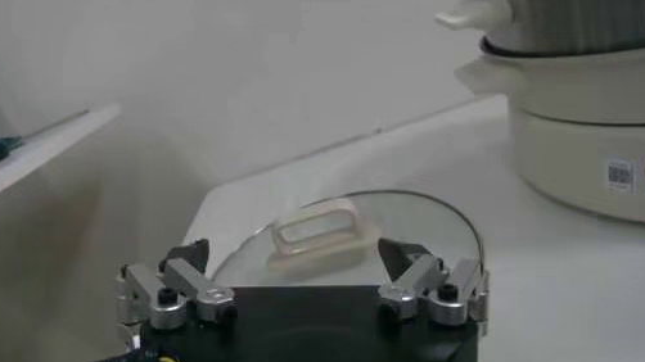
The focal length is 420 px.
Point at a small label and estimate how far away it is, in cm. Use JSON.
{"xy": [618, 167], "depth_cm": 30.9}
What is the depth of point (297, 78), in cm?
71.2
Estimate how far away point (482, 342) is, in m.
0.29
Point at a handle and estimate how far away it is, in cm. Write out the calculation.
Position in the image: (483, 13)
Opposite edges: (440, 13), (512, 13)
Apparent size = 512 - 440 = 72 px
Real size ~ 6.3 cm
Distance = focal length * real size / apparent size = 420 * 6.3 / 72 = 36.8 cm
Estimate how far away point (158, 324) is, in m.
0.15
